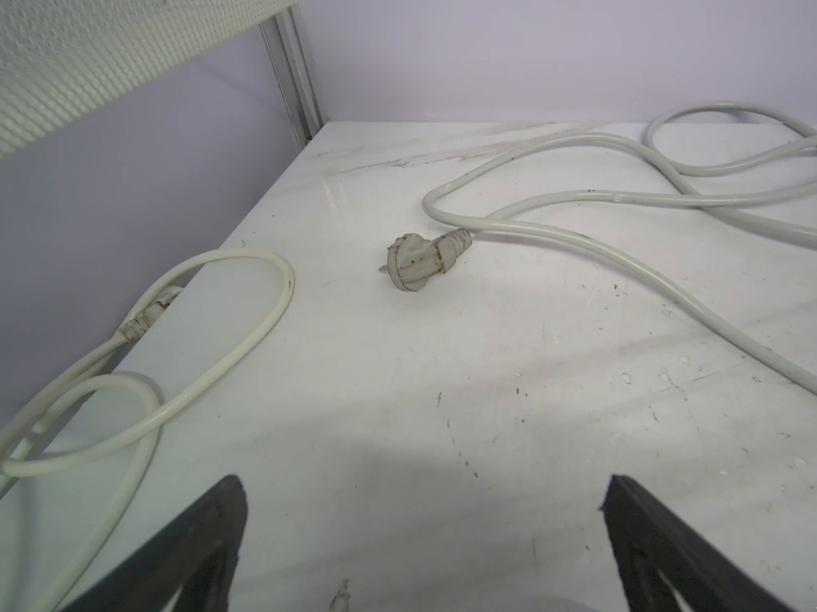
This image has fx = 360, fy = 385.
How big is the gap between the gripper tips and the loose grey wall plug? No need to be exact.
approximately 14 centimeters
